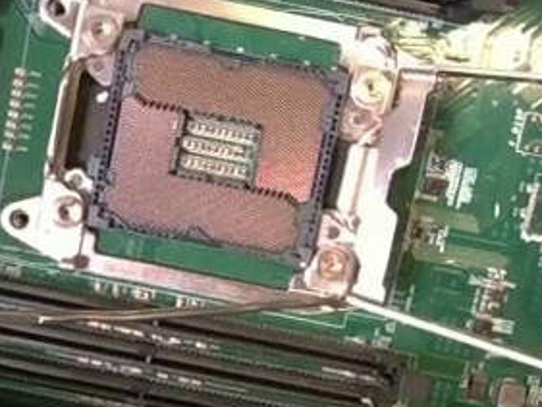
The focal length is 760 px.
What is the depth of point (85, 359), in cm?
20.5
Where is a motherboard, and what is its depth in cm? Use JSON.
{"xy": [319, 184], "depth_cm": 19.7}
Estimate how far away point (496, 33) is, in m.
0.20
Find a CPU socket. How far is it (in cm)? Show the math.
Location: (186, 139)
Edge pixels: (55, 116), (389, 183)
Apparent size = sqrt((389 - 55)^2 + (183 - 116)^2) = 341 px
Real size ≈ 8.6 cm
Depth = focal length * real size / apparent size = 760 * 8.6 / 341 = 19.2 cm
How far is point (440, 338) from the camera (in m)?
0.20
